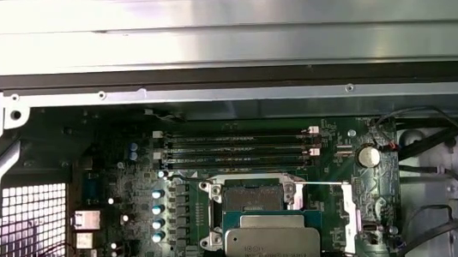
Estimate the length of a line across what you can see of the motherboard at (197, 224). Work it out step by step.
True span ≈ 30.1 cm
Opposite edges: (75, 225), (400, 224)
Span in the image = sqrt((400 - 75)^2 + (225 - 224)^2) = 325 px
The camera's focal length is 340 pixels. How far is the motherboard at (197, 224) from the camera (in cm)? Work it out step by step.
Depth = focal length * true span / span in the image = 340 * 30.1 / 325 = 31.5 cm
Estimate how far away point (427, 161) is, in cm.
34.6
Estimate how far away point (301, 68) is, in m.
0.19
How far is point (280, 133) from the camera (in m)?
0.33
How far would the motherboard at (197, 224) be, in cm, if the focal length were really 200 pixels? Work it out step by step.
Depth = focal length * true span / span in the image = 200 * 30.1 / 325 = 18.5 cm
